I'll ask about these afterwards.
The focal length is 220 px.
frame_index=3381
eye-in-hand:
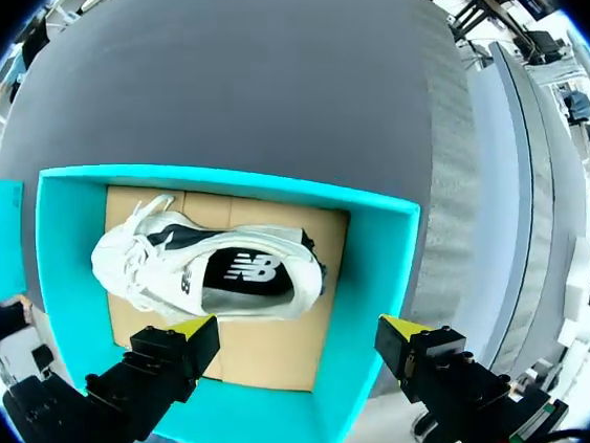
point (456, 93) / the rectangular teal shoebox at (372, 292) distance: 41.6 centimetres
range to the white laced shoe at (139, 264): 17.0 centimetres
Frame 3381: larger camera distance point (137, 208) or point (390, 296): point (137, 208)
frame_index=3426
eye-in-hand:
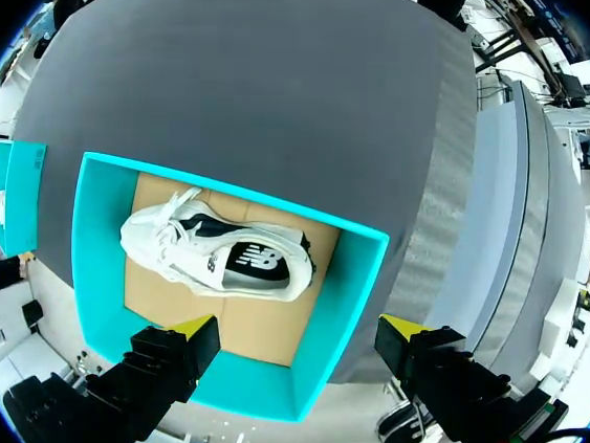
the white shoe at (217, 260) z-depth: 21.8 centimetres
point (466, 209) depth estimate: 36.2 centimetres
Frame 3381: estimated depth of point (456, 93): 29.2 centimetres
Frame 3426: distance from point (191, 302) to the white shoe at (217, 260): 17.9 centimetres
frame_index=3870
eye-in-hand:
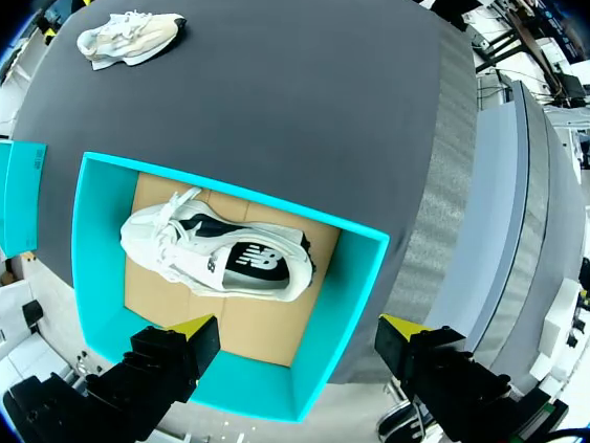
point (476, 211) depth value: 36.7 centimetres
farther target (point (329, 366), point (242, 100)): point (242, 100)
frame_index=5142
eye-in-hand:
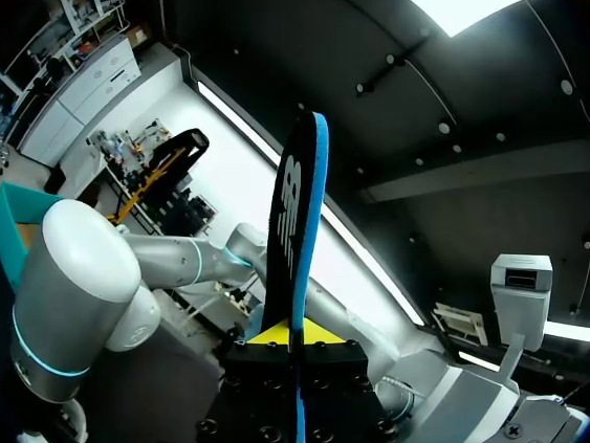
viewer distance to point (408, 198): 288.1 centimetres
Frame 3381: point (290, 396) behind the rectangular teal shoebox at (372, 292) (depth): 8.4 centimetres
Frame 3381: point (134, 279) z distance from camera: 16.6 centimetres
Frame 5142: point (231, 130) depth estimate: 316.8 centimetres
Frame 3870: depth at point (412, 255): 35.9 centimetres
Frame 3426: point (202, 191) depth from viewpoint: 31.7 centimetres
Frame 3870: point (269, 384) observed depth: 29.6 centimetres
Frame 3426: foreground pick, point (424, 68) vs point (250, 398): point (250, 398)
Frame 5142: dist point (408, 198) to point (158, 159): 323.8 centimetres
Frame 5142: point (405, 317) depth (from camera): 386.8 centimetres
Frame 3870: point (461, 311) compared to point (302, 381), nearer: point (302, 381)
